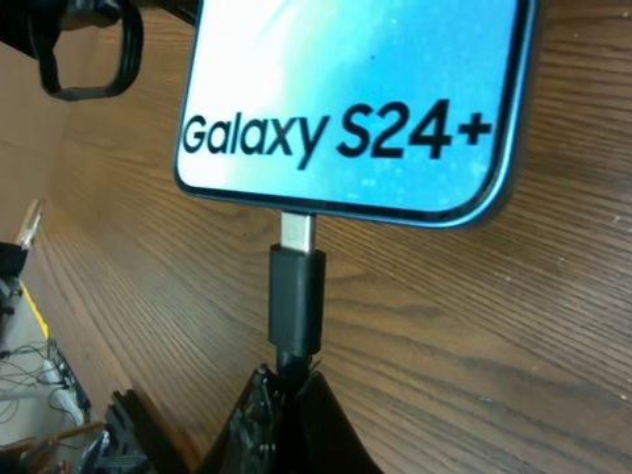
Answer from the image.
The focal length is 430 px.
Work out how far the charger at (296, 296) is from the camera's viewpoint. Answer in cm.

Its depth is about 8.7 cm.

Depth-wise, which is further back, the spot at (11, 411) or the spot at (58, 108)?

That would be the spot at (11, 411).

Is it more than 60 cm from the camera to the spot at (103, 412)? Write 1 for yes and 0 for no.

0

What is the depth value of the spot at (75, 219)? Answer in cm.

I'd estimate 56.1 cm.

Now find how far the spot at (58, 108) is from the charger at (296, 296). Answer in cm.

Around 69.8 cm.

